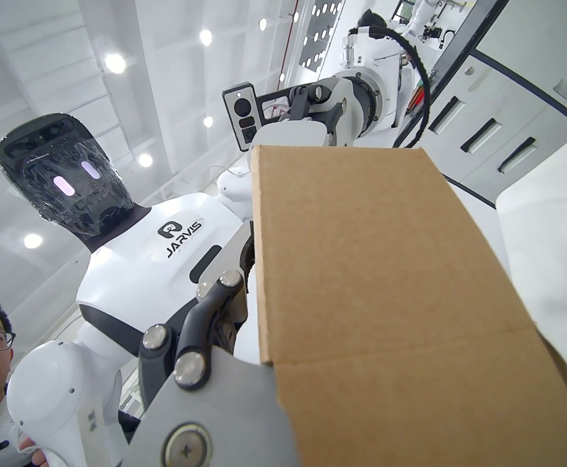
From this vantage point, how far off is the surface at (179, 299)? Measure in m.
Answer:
From the look of it, the surface at (179, 299) is 0.29 m from the camera.
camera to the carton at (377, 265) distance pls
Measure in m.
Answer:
The photo places the carton at (377, 265) at a depth of 0.07 m.
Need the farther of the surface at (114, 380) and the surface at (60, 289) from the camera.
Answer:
Of the pair the surface at (114, 380) and the surface at (60, 289), the one farther out is the surface at (60, 289).
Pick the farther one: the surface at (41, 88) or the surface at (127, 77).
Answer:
Between the surface at (41, 88) and the surface at (127, 77), the one lying at greater depth is the surface at (127, 77).
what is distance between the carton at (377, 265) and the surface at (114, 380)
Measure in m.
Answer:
Measured in 3D, the distance from the carton at (377, 265) to the surface at (114, 380) is 0.44 m.
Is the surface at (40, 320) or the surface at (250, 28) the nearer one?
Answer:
Of the surface at (40, 320) and the surface at (250, 28), the camera is closer to the surface at (40, 320).
